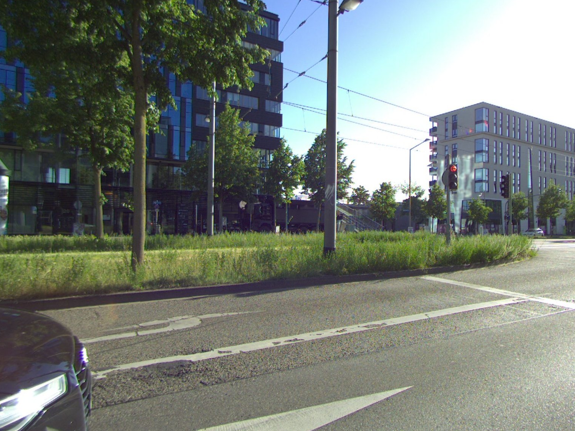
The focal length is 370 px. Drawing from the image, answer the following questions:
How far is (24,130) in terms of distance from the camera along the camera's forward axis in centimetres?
1537

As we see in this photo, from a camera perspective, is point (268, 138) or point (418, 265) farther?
point (268, 138)

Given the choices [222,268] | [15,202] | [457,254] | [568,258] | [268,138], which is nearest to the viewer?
[222,268]

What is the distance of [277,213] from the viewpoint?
123 ft

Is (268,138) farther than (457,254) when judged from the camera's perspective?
Yes

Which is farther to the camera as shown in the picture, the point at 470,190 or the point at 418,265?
the point at 470,190

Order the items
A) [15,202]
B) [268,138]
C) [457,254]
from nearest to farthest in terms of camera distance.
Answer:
[457,254], [15,202], [268,138]

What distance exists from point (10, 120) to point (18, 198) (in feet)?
88.7

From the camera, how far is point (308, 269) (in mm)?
8841

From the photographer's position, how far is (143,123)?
788 centimetres

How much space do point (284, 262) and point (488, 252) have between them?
8199mm

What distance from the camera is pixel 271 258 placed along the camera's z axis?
886 cm

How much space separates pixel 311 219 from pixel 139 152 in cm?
3234

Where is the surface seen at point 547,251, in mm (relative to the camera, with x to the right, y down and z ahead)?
(12266, 1648, 17282)

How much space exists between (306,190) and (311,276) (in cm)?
2835

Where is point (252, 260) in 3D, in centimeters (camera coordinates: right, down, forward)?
(-92, 111, 974)

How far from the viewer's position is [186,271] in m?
7.65

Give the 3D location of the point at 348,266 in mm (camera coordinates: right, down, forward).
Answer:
(1557, 1248, 9390)

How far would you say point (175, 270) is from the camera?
7781 mm

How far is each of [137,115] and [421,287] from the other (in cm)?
676

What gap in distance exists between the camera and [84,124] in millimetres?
15539

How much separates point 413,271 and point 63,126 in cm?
1509

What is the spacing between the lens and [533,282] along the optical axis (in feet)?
28.9
